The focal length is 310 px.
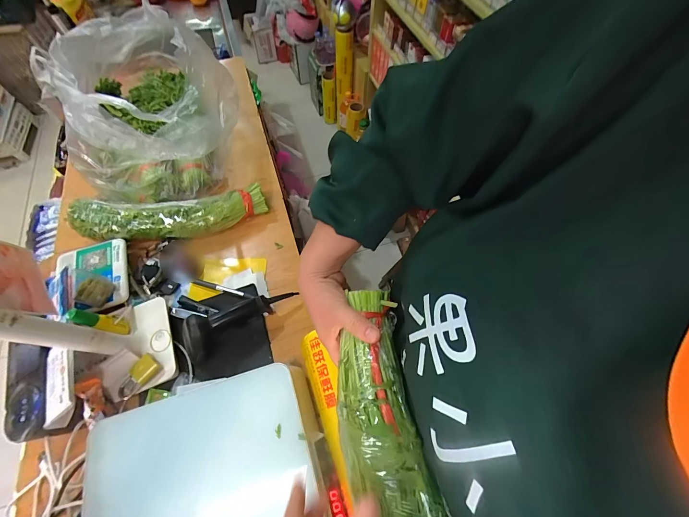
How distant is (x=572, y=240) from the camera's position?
174 millimetres

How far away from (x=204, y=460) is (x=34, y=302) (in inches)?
11.54

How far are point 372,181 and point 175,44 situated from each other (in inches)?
21.87

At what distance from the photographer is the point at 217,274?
598mm

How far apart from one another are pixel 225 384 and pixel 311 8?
2132 mm

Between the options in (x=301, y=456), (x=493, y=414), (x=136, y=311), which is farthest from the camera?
(x=136, y=311)

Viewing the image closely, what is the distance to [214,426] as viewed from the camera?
0.403 metres

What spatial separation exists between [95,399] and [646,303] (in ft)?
2.069

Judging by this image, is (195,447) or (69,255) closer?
(195,447)

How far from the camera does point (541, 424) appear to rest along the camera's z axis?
0.583 ft

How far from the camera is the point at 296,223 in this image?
2.891 feet

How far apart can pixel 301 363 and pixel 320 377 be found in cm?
9.6

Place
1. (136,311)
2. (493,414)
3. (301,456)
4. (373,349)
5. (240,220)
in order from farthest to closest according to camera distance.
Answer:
1. (240,220)
2. (136,311)
3. (301,456)
4. (373,349)
5. (493,414)

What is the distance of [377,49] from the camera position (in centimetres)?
150.7

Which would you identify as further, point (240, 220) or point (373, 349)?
point (240, 220)

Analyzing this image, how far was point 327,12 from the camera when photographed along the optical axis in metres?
1.739

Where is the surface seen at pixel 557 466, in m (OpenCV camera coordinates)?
(0.117, 0.114, 0.167)

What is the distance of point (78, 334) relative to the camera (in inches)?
16.24

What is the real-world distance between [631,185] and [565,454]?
0.145 meters

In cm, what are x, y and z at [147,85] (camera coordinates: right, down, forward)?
(-46.5, -40.8, 72.1)

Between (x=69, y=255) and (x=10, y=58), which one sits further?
(x=10, y=58)

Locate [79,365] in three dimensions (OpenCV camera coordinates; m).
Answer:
(-0.422, 0.171, 0.487)

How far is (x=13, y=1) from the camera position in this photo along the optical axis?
1574 millimetres
